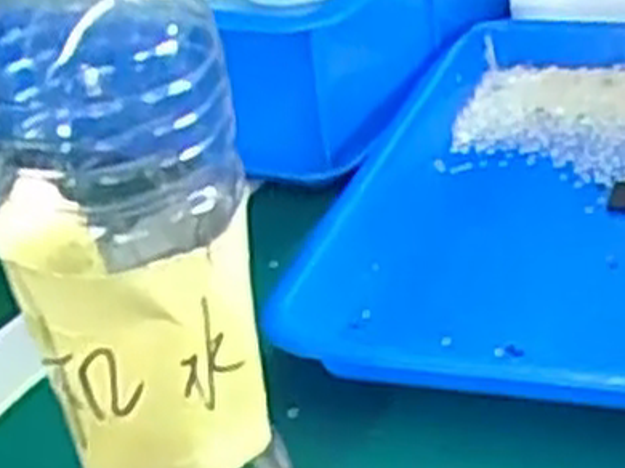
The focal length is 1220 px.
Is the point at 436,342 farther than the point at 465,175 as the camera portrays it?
No

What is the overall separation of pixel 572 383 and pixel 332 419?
0.091 meters

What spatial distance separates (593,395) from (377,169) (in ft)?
0.661

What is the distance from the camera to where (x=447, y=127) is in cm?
64.0

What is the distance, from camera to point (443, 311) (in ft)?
1.606

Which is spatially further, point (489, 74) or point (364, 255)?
point (489, 74)

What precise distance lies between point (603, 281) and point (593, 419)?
3.20 inches

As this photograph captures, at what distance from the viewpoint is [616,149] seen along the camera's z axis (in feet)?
1.960

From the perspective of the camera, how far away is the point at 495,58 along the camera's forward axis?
2.272 ft

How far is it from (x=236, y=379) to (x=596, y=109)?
0.354 m

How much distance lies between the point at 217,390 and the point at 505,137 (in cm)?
31.3

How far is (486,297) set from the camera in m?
0.495

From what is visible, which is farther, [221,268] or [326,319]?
[326,319]

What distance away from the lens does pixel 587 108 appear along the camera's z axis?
643 millimetres

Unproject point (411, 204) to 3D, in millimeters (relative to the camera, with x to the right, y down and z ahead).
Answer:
(47, -14, 573)

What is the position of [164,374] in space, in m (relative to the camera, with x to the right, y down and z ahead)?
(-0.040, 0.038, 0.334)

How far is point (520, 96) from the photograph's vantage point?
25.83 inches

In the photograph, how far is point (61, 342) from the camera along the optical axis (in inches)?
12.89

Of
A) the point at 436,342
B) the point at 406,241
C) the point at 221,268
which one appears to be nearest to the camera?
the point at 221,268

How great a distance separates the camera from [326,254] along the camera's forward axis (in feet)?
1.733

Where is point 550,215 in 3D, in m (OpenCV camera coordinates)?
(0.110, -0.009, 0.558)

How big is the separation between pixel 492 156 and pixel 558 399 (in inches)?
8.08

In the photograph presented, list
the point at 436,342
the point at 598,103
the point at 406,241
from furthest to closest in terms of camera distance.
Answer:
the point at 598,103, the point at 406,241, the point at 436,342
